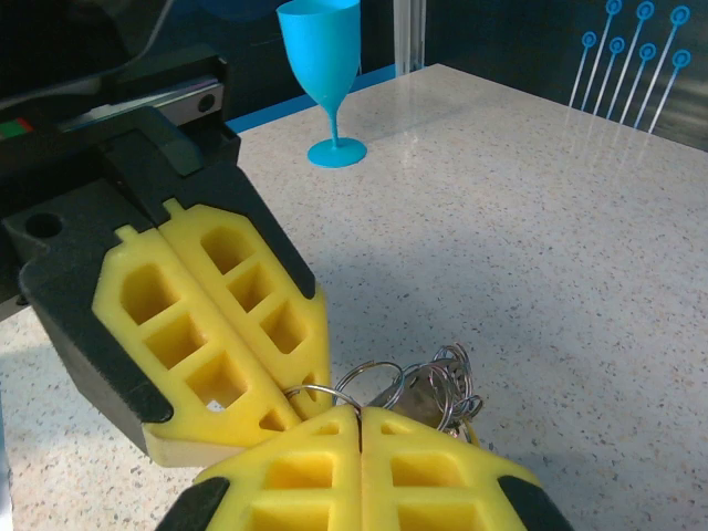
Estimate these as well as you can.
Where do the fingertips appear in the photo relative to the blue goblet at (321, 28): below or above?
The fingertips appear below the blue goblet at (321, 28) in the photo.
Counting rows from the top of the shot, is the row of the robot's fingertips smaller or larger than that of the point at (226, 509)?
The row number is smaller for the robot's fingertips.
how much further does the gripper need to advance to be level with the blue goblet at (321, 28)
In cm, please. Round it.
That'd be 41cm.
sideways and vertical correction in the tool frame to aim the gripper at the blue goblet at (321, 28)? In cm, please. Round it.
Move 4cm left and 10cm up.
